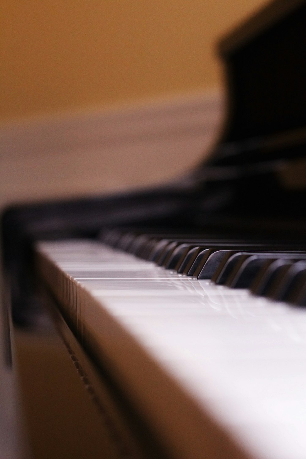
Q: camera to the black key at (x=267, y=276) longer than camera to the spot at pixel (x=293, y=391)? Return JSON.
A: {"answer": true}
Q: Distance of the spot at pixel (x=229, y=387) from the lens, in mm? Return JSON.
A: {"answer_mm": 209}
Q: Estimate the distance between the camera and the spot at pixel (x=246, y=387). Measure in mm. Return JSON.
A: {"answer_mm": 210}
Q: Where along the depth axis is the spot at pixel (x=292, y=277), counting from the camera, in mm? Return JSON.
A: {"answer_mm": 312}
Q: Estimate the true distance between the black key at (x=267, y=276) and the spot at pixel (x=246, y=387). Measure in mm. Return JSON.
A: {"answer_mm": 117}
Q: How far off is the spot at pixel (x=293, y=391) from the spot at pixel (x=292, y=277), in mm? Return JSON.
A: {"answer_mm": 107}
